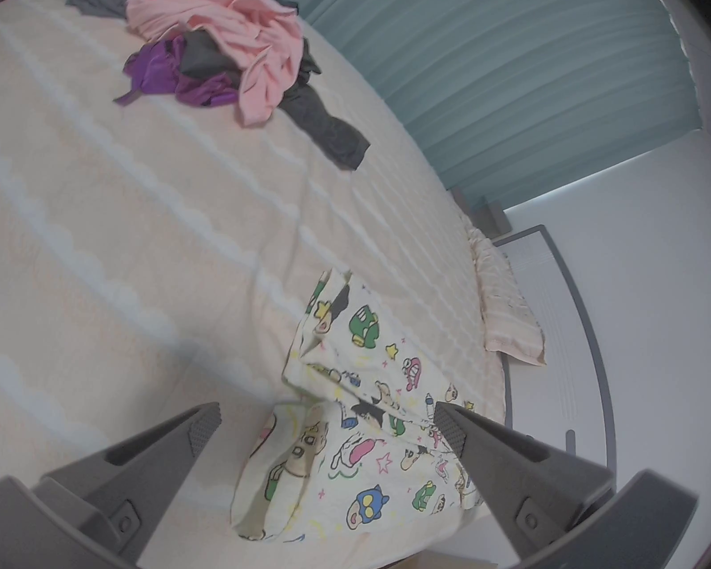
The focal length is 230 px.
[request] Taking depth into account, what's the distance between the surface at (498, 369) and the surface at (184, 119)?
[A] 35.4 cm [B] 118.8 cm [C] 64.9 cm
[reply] [B] 118.8 cm
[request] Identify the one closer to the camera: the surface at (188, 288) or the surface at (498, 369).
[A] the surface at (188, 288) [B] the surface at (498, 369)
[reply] [A] the surface at (188, 288)
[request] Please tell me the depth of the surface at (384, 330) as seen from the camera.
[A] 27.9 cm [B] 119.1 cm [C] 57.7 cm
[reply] [A] 27.9 cm
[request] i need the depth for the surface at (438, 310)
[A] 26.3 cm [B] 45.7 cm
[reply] [B] 45.7 cm
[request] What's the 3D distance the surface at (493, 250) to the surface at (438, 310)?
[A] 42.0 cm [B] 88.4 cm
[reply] [B] 88.4 cm
